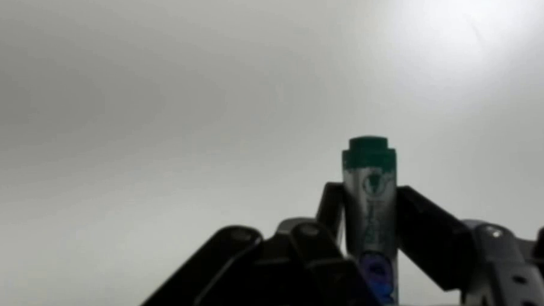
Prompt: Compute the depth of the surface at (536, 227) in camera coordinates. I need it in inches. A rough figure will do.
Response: About 16 in.

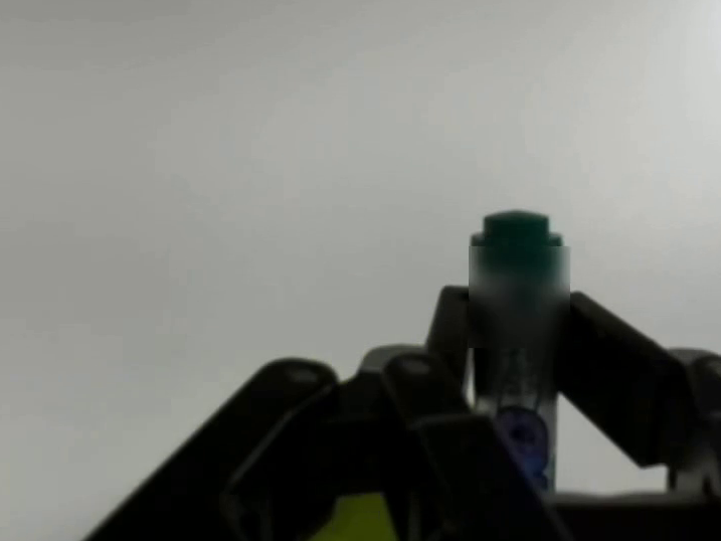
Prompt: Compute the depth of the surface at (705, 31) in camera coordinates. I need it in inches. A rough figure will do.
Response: About 17 in.

